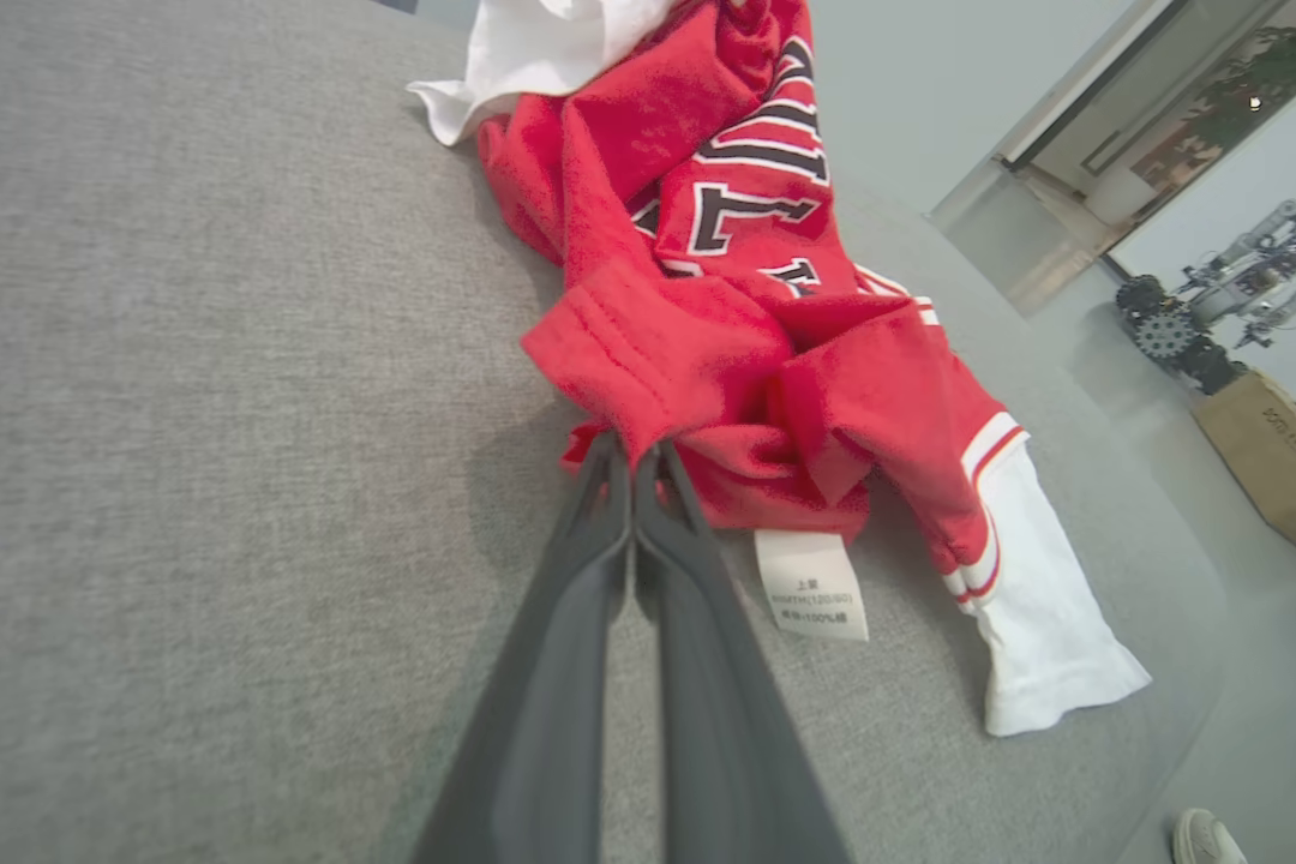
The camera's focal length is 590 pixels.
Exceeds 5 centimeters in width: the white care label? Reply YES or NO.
NO
